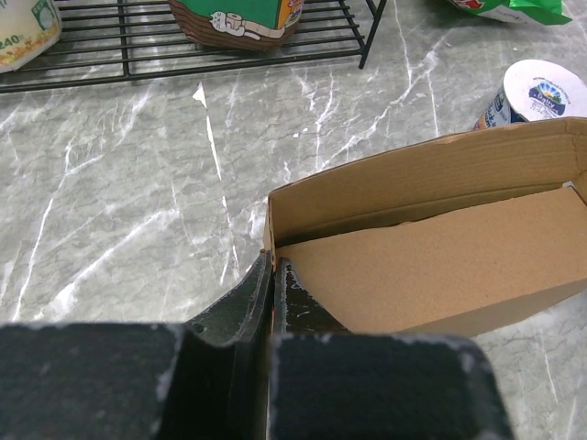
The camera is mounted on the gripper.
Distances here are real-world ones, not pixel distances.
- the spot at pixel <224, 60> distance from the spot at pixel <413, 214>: 238 mm
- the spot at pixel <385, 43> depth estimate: 361 mm
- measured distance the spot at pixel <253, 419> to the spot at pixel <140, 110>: 285 mm
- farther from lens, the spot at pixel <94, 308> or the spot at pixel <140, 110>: the spot at pixel <140, 110>
